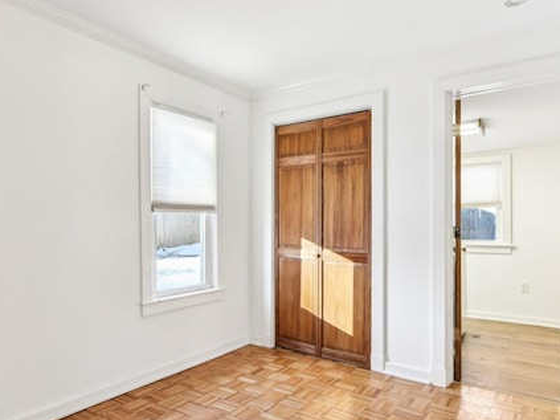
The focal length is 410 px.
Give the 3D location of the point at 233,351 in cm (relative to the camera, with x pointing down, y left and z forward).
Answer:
(137, 45, 386)

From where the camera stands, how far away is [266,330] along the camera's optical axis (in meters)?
4.07

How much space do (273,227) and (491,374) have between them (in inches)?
88.5

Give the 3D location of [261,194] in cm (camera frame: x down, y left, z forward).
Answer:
(-15, 20, 413)

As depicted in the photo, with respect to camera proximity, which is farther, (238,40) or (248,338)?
(248,338)

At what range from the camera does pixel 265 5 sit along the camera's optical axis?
2535mm

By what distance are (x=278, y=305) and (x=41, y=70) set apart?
9.26 feet

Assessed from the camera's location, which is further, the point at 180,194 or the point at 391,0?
the point at 180,194

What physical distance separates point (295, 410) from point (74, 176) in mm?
2103

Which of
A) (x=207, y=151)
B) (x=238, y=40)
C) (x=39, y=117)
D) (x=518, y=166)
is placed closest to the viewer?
(x=39, y=117)

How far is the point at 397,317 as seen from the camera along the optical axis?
11.1 ft

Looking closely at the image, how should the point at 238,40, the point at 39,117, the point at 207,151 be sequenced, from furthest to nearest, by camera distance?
the point at 207,151 → the point at 238,40 → the point at 39,117

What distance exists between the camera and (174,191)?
329 centimetres

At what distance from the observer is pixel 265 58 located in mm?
3340

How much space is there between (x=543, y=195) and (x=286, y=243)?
12.3ft

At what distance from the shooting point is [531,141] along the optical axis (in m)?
5.48

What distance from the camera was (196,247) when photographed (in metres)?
3.64

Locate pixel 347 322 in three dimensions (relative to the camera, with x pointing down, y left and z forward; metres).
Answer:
(0.99, -0.58, 3.61)

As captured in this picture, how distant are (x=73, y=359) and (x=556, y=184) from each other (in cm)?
588

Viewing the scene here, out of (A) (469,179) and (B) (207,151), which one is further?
(A) (469,179)

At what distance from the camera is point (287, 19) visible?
2711 mm

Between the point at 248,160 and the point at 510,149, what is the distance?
3.82 metres

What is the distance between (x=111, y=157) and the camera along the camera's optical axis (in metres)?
2.82
